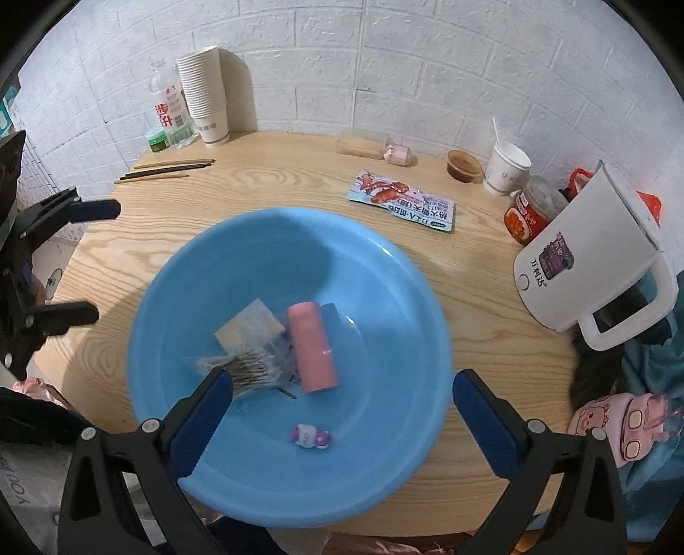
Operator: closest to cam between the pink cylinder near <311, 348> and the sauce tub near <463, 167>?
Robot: The closer one is the pink cylinder.
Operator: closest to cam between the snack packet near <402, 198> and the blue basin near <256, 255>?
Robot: The closer one is the blue basin.
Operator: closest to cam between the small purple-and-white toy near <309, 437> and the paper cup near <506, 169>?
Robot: The closer one is the small purple-and-white toy.
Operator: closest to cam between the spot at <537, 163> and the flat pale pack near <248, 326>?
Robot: The closer one is the flat pale pack near <248, 326>.
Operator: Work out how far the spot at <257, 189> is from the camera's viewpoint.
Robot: Roughly 0.355 meters.
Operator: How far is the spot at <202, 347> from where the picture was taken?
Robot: I'd estimate 0.238 meters.
